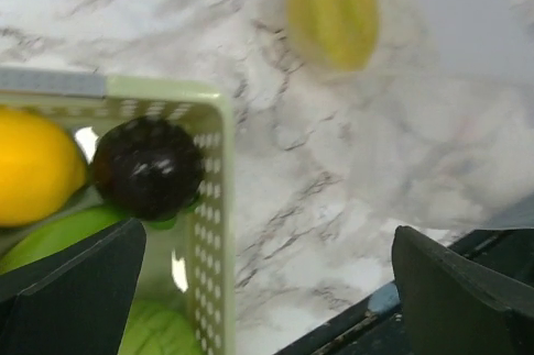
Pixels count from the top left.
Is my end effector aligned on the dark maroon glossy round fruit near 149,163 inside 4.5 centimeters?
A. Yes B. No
B.

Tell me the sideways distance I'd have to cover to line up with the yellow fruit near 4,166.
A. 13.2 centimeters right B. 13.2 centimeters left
B.

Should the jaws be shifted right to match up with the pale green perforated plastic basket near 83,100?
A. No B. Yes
A.

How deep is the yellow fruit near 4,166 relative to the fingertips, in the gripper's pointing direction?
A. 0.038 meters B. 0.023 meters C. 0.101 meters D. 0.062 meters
D.

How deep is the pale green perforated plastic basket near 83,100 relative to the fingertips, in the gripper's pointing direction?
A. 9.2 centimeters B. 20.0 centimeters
A.

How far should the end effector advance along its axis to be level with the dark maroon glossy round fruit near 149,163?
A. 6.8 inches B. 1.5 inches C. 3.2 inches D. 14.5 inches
C.

